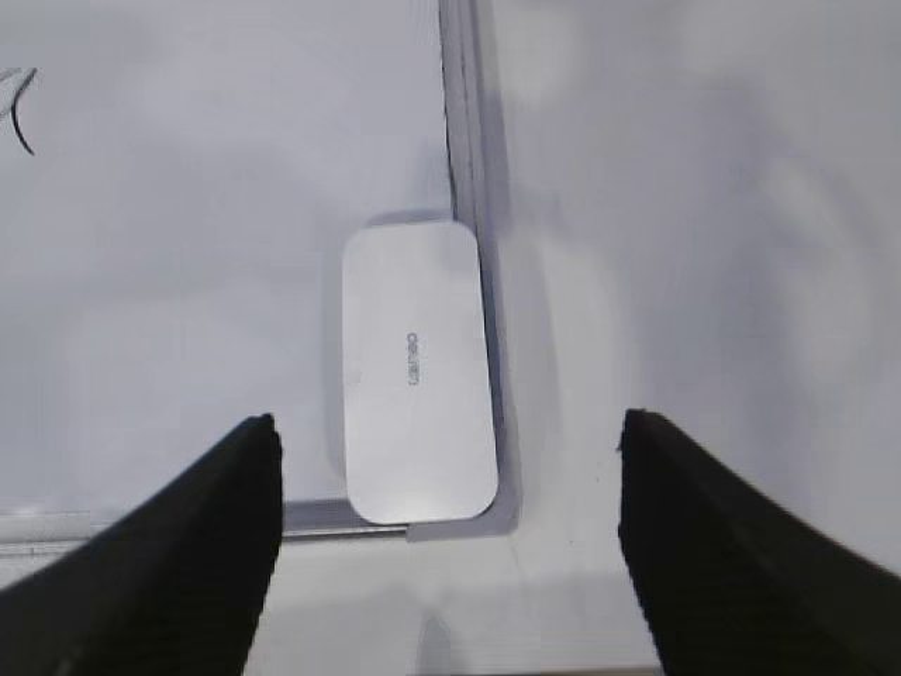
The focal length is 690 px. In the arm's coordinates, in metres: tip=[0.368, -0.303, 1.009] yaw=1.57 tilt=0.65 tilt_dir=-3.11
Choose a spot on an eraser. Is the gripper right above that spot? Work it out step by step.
Eraser: pixel (418, 369)
Where the gripper would land: (449, 465)
Offset right in the picture ~ -0.012 m
Offset up in the picture ~ 0.039 m
Picture right, in the arm's axes = (cos(yaw), sin(yaw)) = (cos(1.57), sin(1.57)) = (0.001, 1.000)
Picture up, in the arm's axes = (-sin(yaw), cos(yaw)) = (-1.000, 0.001)
Move = offset right * picture right + offset up * picture up = -0.012 * (0.001, 1.000) + 0.039 * (-1.000, 0.001) = (-0.039, -0.012) m
New position = tip + move = (0.368, -0.303) + (-0.039, -0.012) = (0.329, -0.315) m
Length of the move = sqrt((-0.039)**2 + (-0.012)**2) = 0.041 m
Lined up (within 0.02 m)? 0.041 >= 0.02, so no
